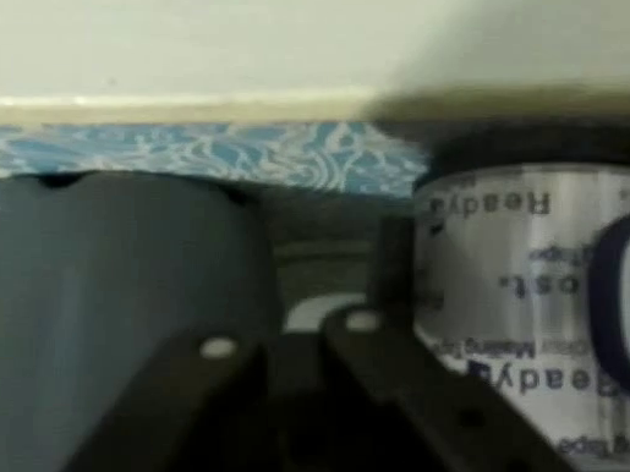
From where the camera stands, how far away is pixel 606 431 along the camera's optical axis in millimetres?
140

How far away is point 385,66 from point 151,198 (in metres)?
0.06

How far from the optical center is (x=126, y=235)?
0.556 feet

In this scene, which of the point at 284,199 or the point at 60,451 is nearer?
the point at 60,451

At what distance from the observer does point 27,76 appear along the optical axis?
0.458ft

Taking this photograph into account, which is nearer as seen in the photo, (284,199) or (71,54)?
(71,54)

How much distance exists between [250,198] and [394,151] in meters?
0.04

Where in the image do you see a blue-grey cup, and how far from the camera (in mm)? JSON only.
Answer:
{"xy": [75, 318], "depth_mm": 164}

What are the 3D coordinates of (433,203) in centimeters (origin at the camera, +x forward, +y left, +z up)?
(15.9, -2.1, 0.6)

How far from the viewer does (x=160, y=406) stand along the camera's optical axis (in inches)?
4.20

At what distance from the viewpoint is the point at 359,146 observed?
0.512 ft

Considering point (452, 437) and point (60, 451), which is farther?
point (60, 451)

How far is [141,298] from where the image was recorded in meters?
0.17

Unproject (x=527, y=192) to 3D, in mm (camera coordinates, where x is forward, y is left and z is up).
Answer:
(147, -36, 7)

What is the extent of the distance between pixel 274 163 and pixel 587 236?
5.9 centimetres

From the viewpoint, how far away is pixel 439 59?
0.443ft

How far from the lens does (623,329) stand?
138 millimetres
